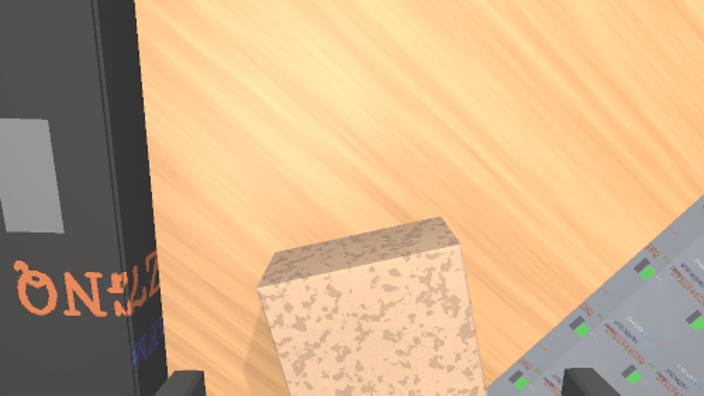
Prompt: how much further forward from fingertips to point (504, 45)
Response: 2.5 centimetres

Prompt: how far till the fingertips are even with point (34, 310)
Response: 0.6 centimetres

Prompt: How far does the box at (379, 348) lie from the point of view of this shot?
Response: 11.8 centimetres

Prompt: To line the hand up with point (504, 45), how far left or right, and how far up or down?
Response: 3.7 centimetres to the right, then 10.1 centimetres up

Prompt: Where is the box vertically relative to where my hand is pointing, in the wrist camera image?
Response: 1.6 centimetres up

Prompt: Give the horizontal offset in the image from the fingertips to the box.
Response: 0.2 centimetres to the left

